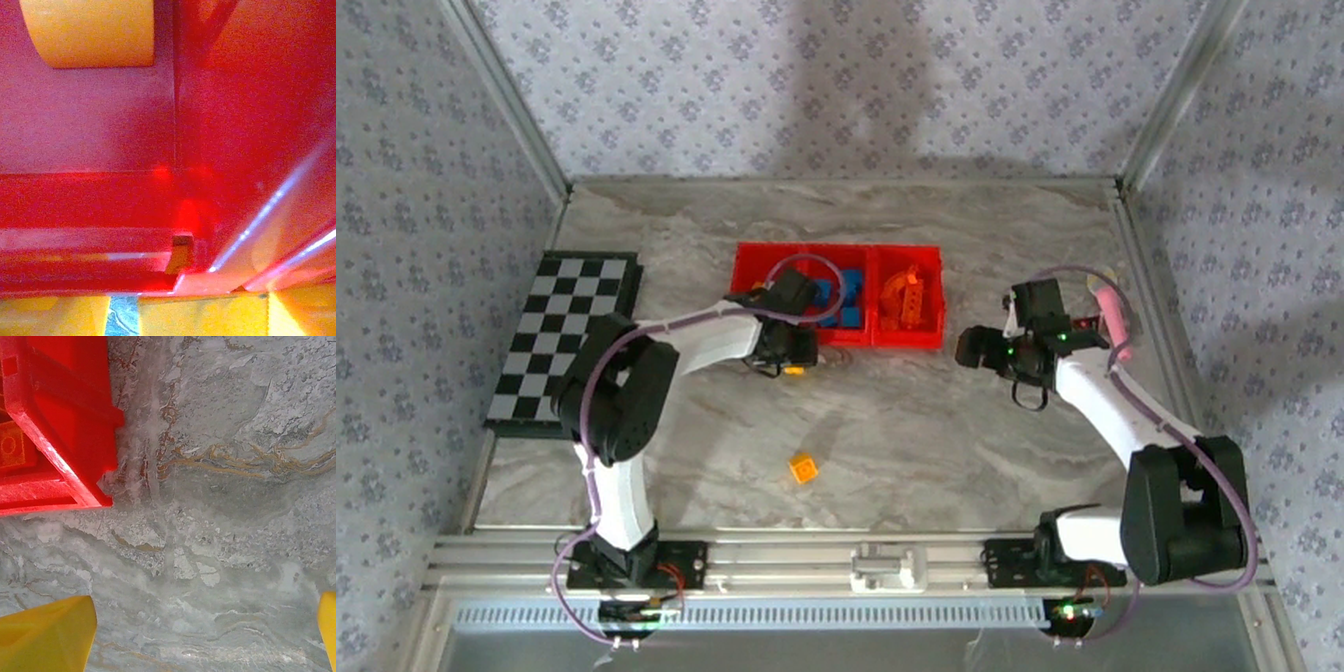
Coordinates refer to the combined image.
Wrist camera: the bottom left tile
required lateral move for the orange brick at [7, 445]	left
